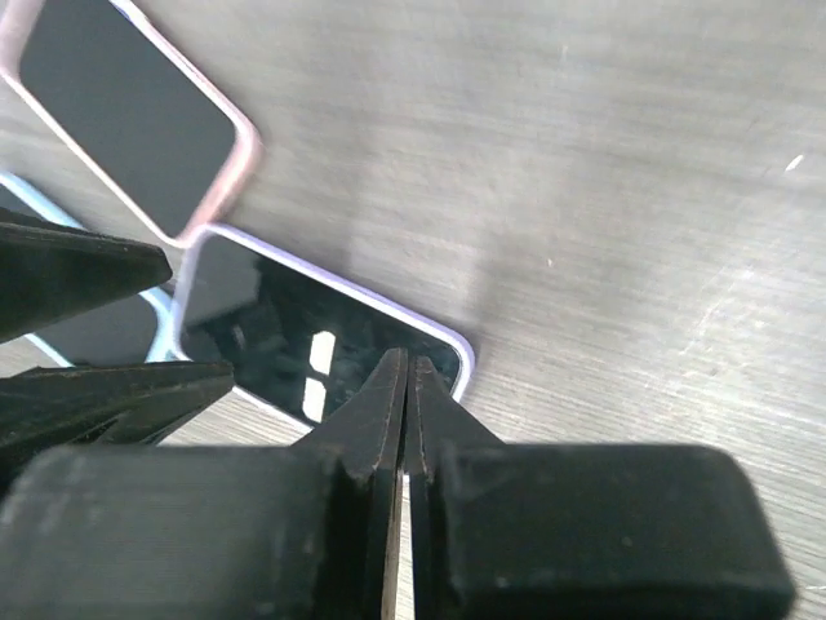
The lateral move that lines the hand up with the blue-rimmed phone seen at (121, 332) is 15.5 cm to the left.
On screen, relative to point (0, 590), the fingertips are higher.
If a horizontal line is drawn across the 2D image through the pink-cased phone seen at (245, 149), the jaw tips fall below it.
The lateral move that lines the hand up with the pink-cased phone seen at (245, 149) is 7.5 cm to the left.
